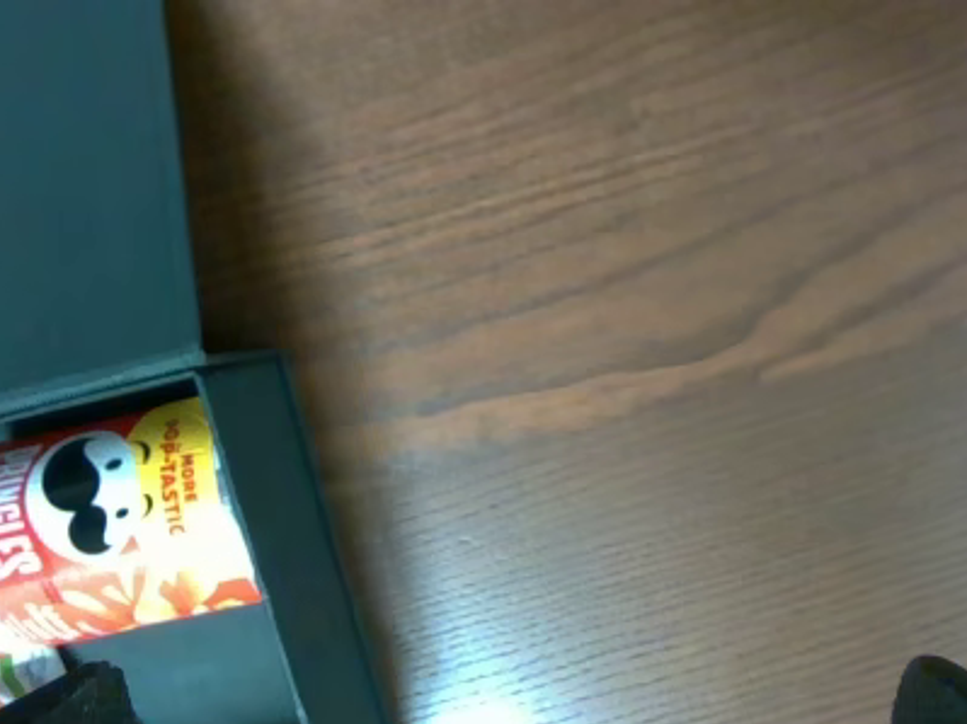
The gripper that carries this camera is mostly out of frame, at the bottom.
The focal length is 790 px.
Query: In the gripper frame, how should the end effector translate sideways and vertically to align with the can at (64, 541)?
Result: left 4.8 in / down 1.8 in
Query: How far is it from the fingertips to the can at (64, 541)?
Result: 6.8 in
